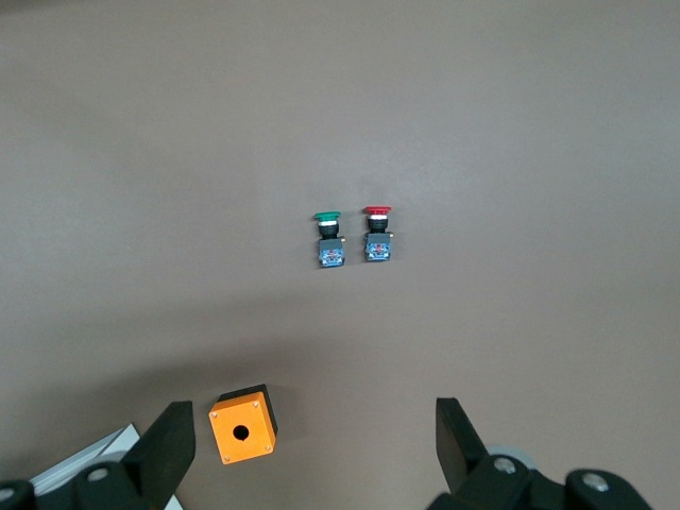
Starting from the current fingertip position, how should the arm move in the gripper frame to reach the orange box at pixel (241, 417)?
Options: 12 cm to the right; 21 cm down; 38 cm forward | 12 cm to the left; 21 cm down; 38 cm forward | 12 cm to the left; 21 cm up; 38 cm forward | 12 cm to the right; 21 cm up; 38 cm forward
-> 12 cm to the left; 21 cm down; 38 cm forward
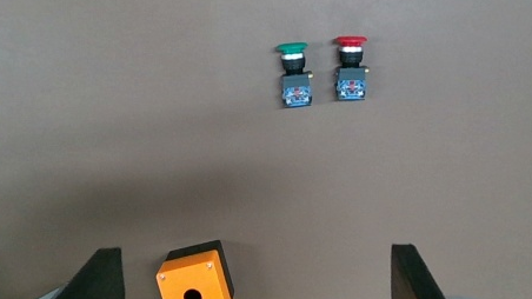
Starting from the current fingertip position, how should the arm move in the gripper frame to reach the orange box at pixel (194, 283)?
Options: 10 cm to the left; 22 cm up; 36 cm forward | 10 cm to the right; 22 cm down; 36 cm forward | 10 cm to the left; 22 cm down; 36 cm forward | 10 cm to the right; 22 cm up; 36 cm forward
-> 10 cm to the left; 22 cm down; 36 cm forward
